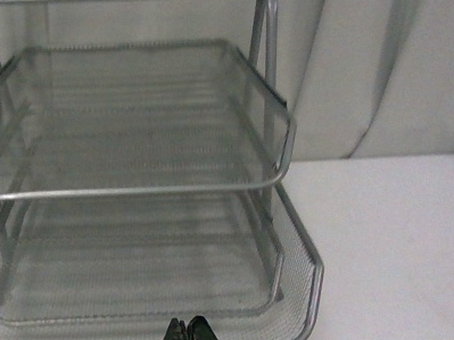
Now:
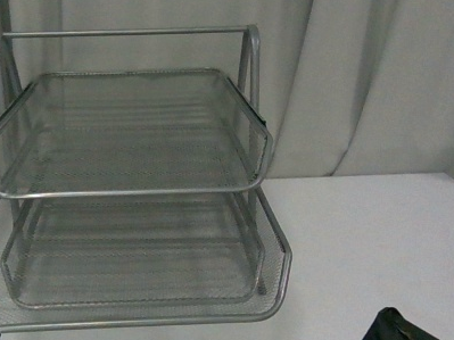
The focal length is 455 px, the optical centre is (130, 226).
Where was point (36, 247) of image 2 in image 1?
[22, 248]
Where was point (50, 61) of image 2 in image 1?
[35, 33]
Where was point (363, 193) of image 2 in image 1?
[386, 178]
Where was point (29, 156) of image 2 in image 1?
[9, 144]
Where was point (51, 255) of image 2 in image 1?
[40, 254]
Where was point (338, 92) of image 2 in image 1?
[361, 65]
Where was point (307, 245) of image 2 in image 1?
[327, 239]
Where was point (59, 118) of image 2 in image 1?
[47, 98]
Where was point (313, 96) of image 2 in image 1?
[332, 69]
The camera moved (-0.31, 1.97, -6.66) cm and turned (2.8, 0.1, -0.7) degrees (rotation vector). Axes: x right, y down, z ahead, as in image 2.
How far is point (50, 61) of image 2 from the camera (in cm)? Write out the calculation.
Same point in image 1: (35, 33)
Lens distortion: small
Corrected for the turn = (35, 33) rotated by (-2.8, -0.1, 0.7) degrees = (38, 58)
Disparity in x = 38 − 50 = -12 px
Pixels from centre = 38 − 130 = -92 px
Depth = (focal length × move right − pixels from centre × move ahead) / disparity = (455 × (-0.31) − (-92) × (-6.66)) / (-12) = (-141.05 − 612.72) / (-12) = -753.77 / (-12) = 62.8 cm
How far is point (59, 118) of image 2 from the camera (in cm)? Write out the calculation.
Same point in image 1: (47, 98)
Lens distortion: small
Corrected for the turn = (47, 98) rotated by (-2.8, -0.1, 0.7) degrees = (49, 121)
Disparity in x = 49 − 59 = -10 px
Pixels from centre = 49 − 130 = -81 px
Depth = (focal length × move right − pixels from centre × move ahead) / disparity = (455 × (-0.31) − (-81) × (-6.66)) / (-10) = (-141.05 − 539.46) / (-10) = -680.51 / (-10) = 68.1 cm
